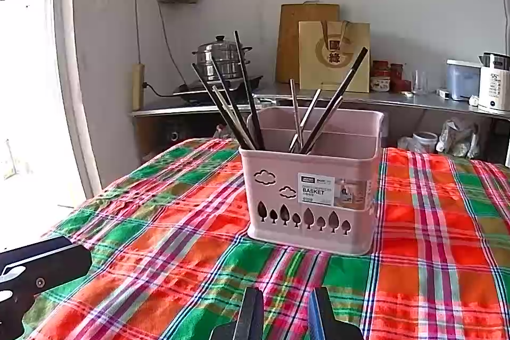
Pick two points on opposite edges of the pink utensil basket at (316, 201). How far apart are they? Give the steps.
True span ≈ 14.4 cm
Edges: (244, 174), (376, 184)
Apparent span = sqrt((376 - 244)^2 + (184 - 174)^2) = 132 px
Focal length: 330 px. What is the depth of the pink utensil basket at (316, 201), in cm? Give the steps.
Depth = focal length * true span / apparent span = 330 * 14.4 / 132 = 36.0 cm
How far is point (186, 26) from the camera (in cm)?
163.6
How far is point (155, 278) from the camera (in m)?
0.329
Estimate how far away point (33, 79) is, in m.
1.184
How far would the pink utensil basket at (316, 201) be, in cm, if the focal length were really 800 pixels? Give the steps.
Depth = focal length * true span / apparent span = 800 * 14.4 / 132 = 87.3 cm
